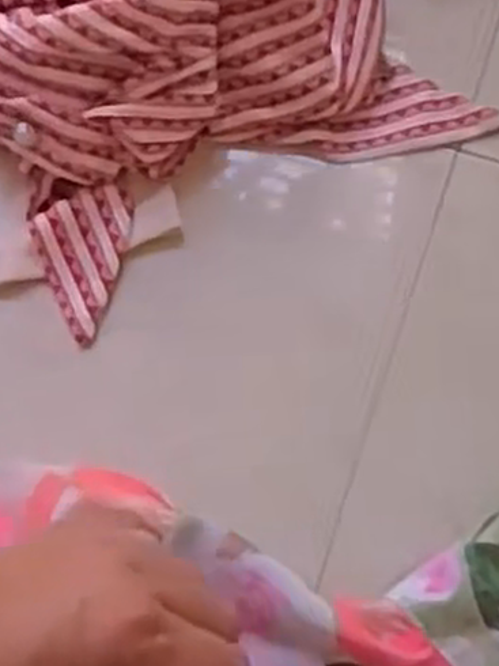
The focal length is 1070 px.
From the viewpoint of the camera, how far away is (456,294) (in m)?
0.451

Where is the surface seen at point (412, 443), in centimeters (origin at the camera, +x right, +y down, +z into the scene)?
(6.5, 4.4, 42.5)

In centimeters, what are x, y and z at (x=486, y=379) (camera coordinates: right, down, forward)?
(9.7, 1.9, 43.9)

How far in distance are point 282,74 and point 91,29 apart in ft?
0.268

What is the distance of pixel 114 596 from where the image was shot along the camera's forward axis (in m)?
0.313

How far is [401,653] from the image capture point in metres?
0.377

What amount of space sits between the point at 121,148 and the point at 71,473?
13.4cm

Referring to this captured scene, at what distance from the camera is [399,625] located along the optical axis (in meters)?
0.385

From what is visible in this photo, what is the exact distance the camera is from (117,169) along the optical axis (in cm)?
45.3

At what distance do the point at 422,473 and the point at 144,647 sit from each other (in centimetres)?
15.2

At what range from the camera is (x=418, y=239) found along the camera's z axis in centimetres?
45.6

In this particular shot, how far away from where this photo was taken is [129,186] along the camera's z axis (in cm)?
46.0

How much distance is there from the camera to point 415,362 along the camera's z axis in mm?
439

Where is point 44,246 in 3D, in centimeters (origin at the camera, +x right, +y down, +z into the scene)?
(-8.5, -3.6, 44.9)

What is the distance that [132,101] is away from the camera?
435 mm

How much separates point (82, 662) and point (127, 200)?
0.215m

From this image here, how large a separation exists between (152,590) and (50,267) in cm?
17.6

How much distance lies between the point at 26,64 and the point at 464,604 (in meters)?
0.268
